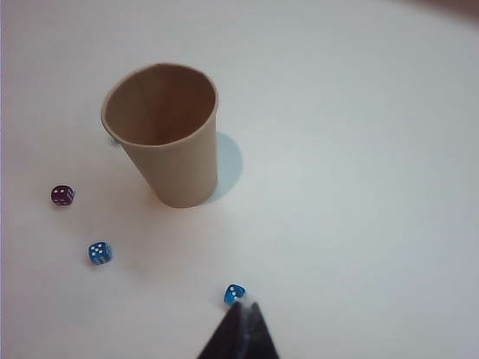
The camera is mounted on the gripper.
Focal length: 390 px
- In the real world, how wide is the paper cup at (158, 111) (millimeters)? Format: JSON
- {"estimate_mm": 69}
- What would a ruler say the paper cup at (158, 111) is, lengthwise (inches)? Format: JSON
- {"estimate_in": 3.9}
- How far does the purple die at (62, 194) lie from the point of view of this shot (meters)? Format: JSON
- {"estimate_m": 0.309}
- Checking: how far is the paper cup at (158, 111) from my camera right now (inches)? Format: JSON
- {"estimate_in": 12.0}
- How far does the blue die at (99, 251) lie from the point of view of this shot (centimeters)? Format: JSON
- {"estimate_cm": 28.2}
